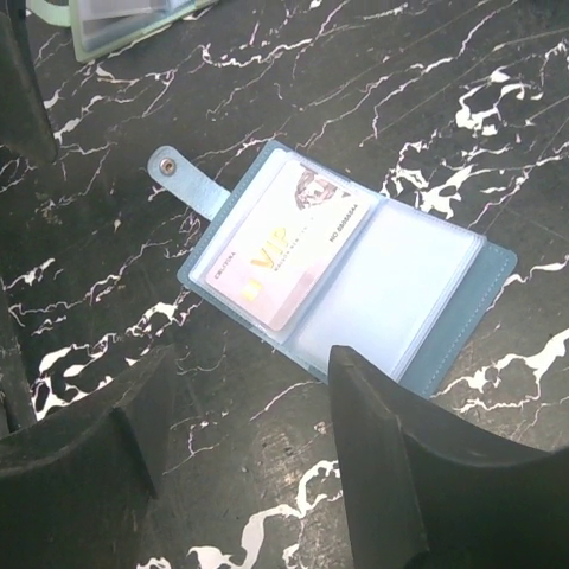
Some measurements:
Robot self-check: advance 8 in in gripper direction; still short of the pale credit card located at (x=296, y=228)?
No.
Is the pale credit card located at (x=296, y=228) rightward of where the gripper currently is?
Yes.
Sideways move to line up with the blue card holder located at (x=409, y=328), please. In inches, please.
Something like 2.9 in to the right.
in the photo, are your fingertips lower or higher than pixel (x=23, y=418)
In the photo, the fingertips appear higher than pixel (x=23, y=418).
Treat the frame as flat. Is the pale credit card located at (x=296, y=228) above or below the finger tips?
In the frame, the pale credit card located at (x=296, y=228) is above the finger tips.
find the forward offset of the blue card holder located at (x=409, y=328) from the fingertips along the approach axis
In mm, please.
Looks like 60 mm.
